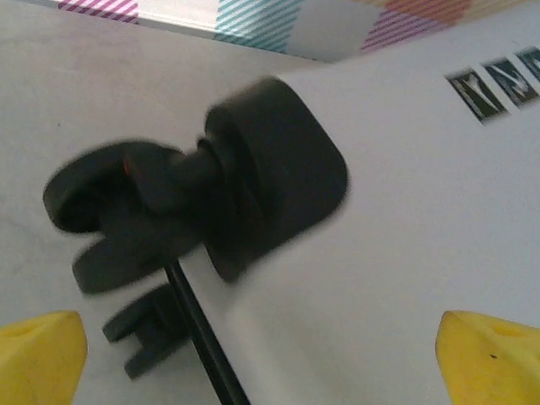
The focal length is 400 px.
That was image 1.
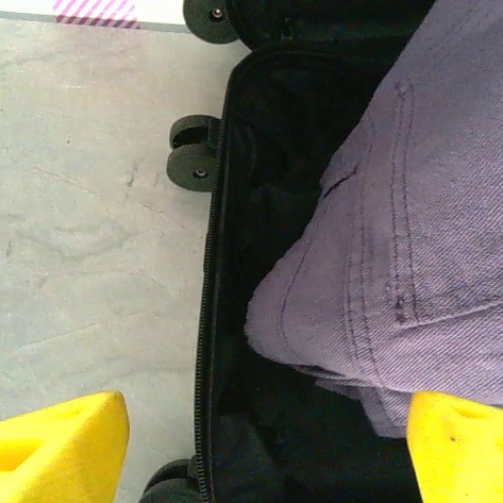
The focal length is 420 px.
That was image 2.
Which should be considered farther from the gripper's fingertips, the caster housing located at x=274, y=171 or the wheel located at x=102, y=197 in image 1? wheel
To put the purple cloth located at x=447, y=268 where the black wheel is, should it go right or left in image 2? left
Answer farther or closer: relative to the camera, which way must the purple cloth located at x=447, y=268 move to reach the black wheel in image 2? farther
